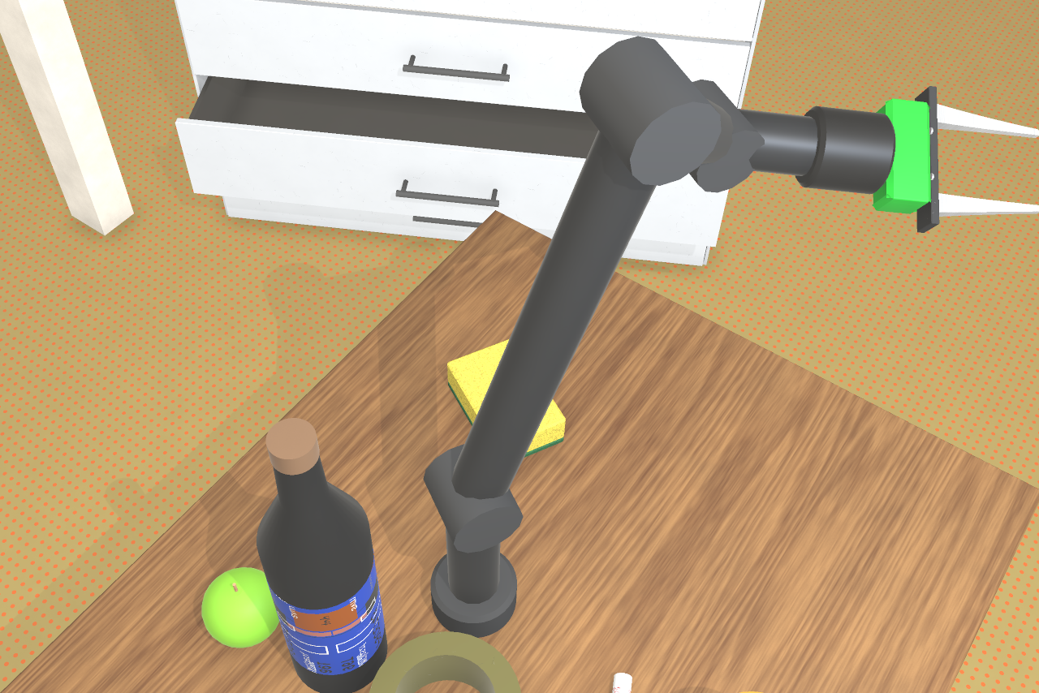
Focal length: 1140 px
the bottle at x=321, y=568 distance to camera:
746 mm.
nearest pick (the point at x=508, y=249, the point at x=661, y=187):
The point at x=508, y=249.
the point at x=557, y=400 camera distance:
1080 mm.
the point at x=117, y=155/the point at x=463, y=393 closer to camera:
The point at x=463, y=393.
